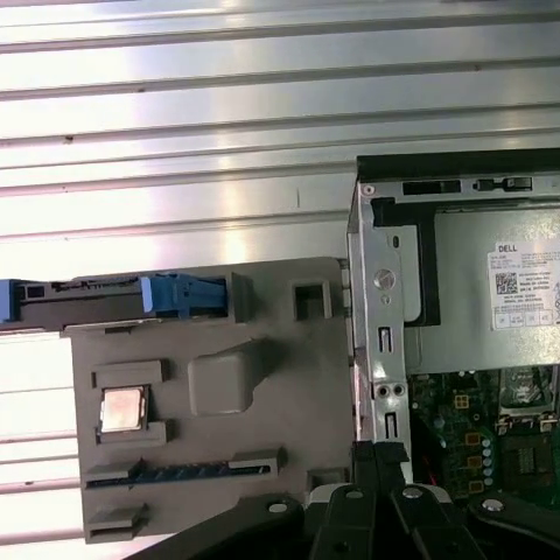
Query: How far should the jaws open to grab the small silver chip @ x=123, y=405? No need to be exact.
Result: 3 cm.
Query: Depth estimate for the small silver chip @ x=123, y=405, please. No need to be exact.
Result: 36 cm.
